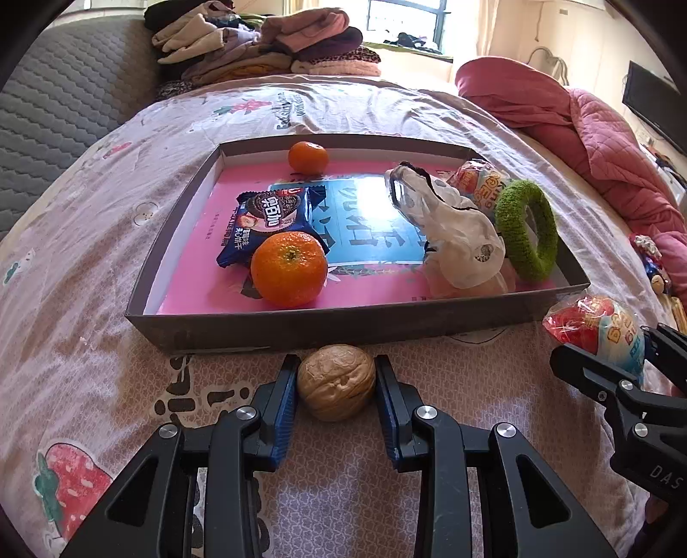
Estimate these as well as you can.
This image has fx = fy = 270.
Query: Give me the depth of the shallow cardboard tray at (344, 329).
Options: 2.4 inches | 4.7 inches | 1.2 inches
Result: 4.7 inches
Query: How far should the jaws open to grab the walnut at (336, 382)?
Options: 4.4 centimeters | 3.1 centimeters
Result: 3.1 centimeters
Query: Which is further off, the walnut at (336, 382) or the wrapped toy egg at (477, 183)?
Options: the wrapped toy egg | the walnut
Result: the wrapped toy egg
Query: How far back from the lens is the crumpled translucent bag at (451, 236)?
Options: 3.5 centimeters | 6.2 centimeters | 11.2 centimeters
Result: 11.2 centimeters
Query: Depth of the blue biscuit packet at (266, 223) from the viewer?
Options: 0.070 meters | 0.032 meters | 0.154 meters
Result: 0.154 meters
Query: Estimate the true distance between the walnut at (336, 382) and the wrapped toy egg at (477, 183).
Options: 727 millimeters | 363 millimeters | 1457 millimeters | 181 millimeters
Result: 181 millimeters
